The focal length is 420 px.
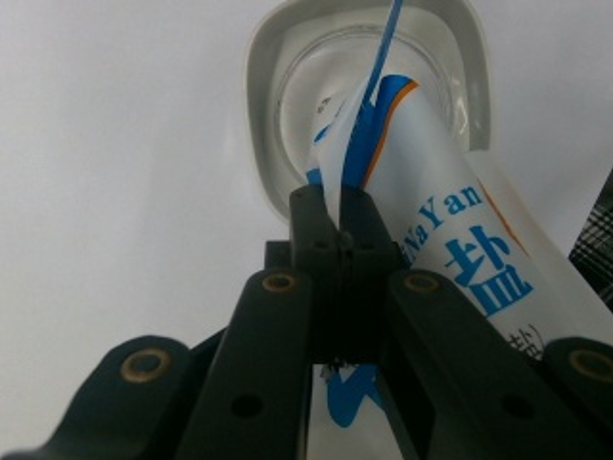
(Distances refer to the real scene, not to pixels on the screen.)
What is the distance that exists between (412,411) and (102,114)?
0.232m

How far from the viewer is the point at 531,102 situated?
22.2 cm

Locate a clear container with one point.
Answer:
(263,115)

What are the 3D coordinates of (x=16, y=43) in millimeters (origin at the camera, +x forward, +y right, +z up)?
(230, -164, 106)

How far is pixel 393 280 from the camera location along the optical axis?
79mm

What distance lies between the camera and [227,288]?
245 mm

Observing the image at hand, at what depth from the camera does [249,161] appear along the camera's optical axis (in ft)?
0.766

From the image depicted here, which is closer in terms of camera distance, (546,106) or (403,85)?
(403,85)

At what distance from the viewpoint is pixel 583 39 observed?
21.6cm

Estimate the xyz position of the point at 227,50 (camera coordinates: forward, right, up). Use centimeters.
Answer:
(22.5, -4.3, 9.7)

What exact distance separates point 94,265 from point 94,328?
0.132 feet

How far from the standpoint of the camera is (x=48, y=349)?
25.8 cm

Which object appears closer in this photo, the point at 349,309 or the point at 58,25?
the point at 349,309

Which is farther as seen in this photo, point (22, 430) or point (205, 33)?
point (22, 430)

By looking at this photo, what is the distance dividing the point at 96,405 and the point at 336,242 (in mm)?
54

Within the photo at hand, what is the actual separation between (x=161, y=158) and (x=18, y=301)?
0.131 metres

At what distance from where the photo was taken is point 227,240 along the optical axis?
24.1 cm

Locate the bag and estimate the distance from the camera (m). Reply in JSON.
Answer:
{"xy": [456, 250], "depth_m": 0.097}

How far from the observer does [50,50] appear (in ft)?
0.754
